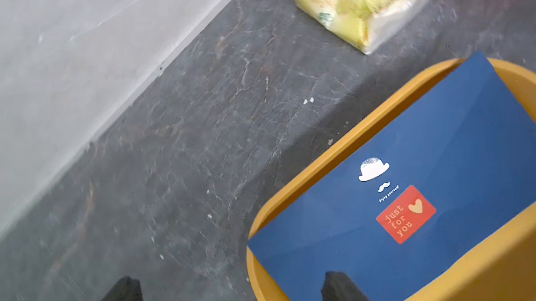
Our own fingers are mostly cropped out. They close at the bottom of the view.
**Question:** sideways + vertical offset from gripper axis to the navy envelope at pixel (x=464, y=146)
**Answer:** right by 0.163 m, down by 0.022 m

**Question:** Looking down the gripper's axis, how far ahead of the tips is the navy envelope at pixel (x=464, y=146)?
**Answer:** 0.120 m

